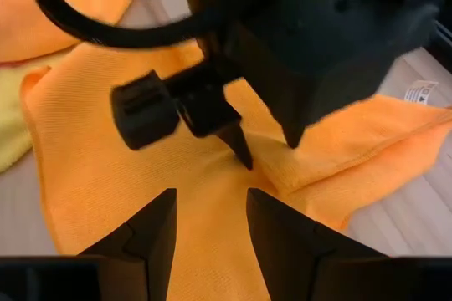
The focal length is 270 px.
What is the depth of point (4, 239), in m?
0.19
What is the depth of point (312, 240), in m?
0.07
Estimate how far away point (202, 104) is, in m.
0.16
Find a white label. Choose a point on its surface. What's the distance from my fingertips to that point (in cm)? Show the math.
Where the fingertips would meet: pixel (217, 198), depth ≈ 10.9 cm
White label: pixel (423, 90), depth ≈ 29.9 cm
Ahead = object depth − fingertip depth = 29.9 − 10.9 = 19.0 cm
Right of the fingertips ≈ 24.8 cm
Down from the fingertips ≈ -8.7 cm
Straight-line distance = √(ahead² + right² + down²) = √(19.0² + 24.8² + (-8.7)²) = 32.4 cm
